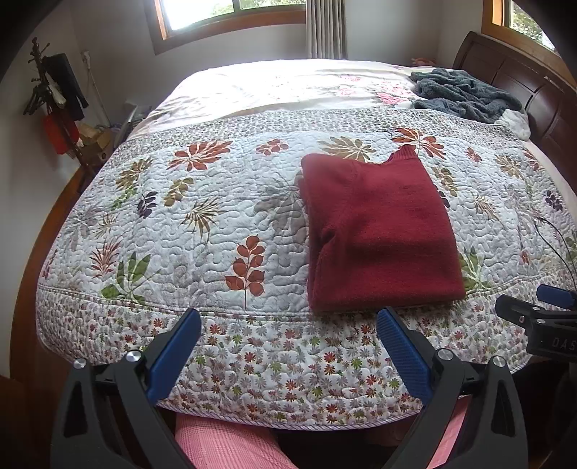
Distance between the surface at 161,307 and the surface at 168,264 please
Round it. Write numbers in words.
Seven centimetres
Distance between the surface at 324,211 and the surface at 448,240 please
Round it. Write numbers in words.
Twenty centimetres
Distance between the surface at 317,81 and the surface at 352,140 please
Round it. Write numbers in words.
Fifty-eight centimetres
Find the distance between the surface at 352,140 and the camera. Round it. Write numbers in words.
Fifty-one centimetres
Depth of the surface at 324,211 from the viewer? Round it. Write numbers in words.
Twenty-nine centimetres
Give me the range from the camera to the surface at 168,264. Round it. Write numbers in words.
Thirty-two centimetres
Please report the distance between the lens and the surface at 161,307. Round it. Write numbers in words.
Twenty-nine centimetres
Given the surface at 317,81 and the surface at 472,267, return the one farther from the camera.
The surface at 317,81
